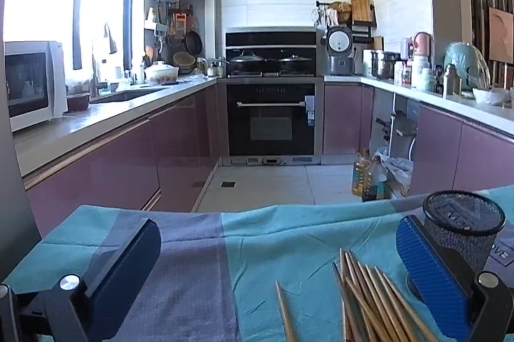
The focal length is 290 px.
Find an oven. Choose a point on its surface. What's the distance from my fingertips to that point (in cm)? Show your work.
Where the fingertips would meet: at (276, 214), depth: about 13.1 cm
Oven: at (275, 116), depth: about 242.3 cm
Ahead = object depth - fingertip depth = 242.3 - 13.1 = 229.2 cm
Right of the fingertips: about -1.6 cm
Down from the fingertips: about -21.3 cm
Distance = sqrt(ahead^2 + right^2 + down^2) = sqrt(229.2^2 + (-1.6)^2 + (-21.3)^2) = 230.2 cm
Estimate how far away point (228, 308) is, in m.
0.226
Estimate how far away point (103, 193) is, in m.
0.701
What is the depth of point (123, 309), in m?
0.071
